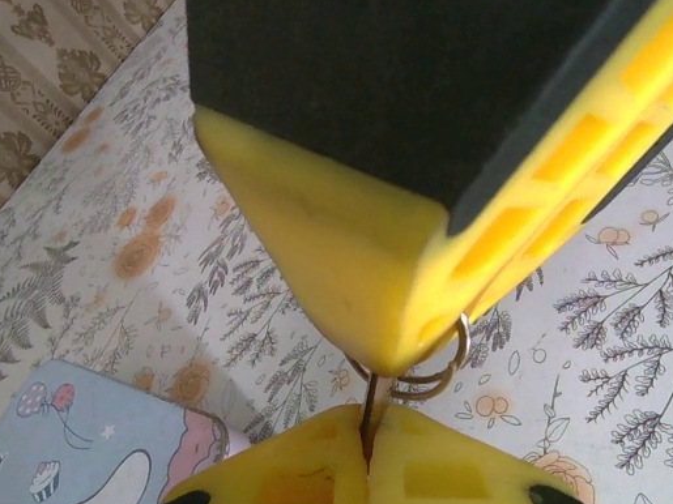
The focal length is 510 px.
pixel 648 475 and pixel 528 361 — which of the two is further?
pixel 528 361

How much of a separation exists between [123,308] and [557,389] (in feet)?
0.953

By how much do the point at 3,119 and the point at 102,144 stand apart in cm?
12.6

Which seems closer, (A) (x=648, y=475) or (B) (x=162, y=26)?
(A) (x=648, y=475)

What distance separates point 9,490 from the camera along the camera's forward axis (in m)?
0.205

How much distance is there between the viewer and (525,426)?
204mm

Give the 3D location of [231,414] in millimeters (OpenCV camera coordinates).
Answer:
(-55, 86, 273)

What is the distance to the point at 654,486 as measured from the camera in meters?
0.174

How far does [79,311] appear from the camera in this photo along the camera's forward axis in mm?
388

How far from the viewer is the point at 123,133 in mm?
541

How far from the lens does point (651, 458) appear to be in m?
0.178

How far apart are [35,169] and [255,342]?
0.441 m

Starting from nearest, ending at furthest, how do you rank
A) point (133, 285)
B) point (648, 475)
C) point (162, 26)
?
point (648, 475) → point (133, 285) → point (162, 26)

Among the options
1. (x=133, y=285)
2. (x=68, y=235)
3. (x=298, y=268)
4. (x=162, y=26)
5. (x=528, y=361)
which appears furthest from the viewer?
(x=162, y=26)

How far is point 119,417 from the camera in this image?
20.2 centimetres

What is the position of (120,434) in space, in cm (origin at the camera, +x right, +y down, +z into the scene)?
(-8.2, 6.9, 19.7)

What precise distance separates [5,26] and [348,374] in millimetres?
576

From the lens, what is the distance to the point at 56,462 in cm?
20.3

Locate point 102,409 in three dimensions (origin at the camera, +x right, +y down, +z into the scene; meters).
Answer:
(-0.094, 0.063, 0.209)

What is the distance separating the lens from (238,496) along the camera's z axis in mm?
64

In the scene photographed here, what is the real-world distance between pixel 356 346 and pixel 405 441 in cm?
1.9

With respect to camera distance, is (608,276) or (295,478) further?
(608,276)

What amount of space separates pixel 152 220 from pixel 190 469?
0.282 m
